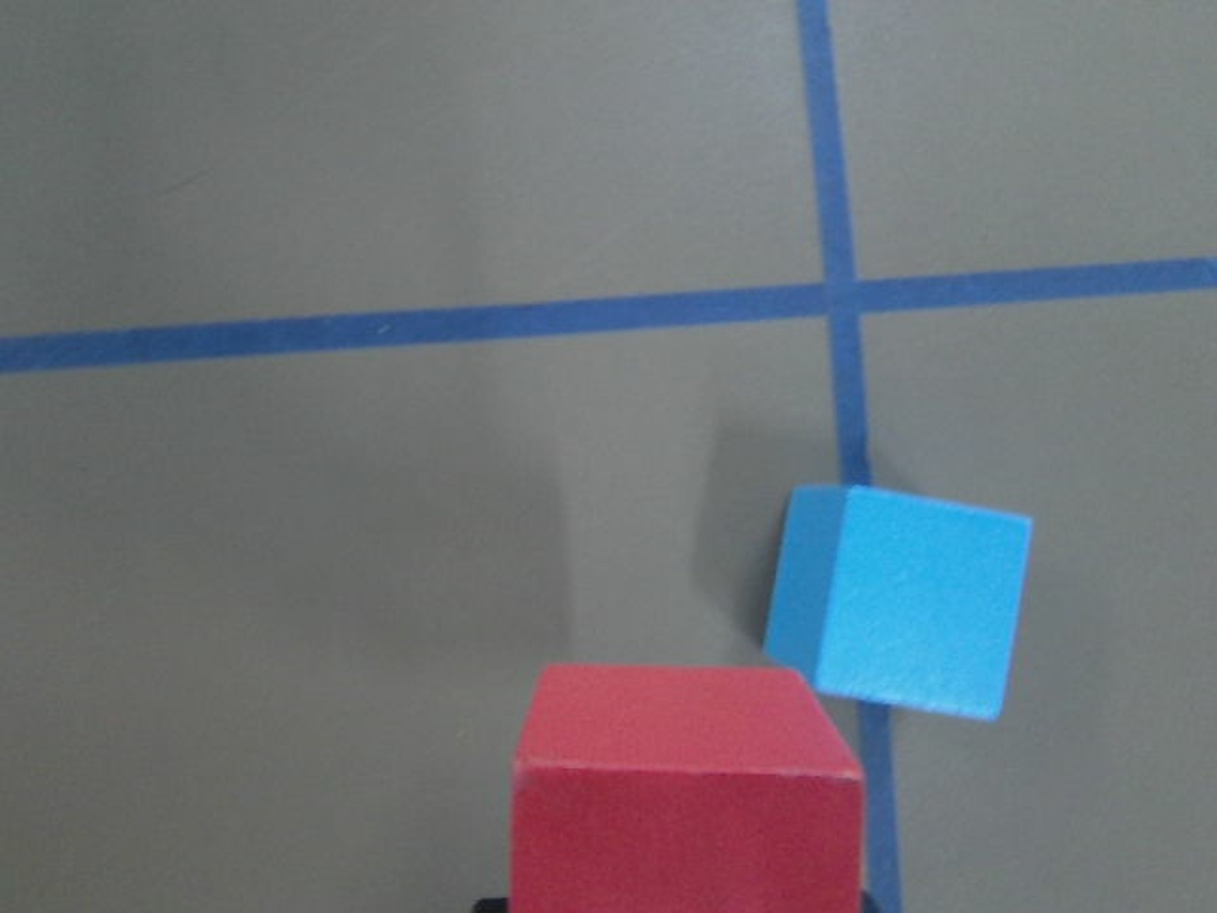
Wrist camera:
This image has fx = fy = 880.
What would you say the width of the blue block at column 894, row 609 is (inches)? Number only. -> 2.4
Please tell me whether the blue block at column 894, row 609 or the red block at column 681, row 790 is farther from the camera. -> blue block
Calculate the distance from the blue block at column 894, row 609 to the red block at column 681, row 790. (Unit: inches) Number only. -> 4.3
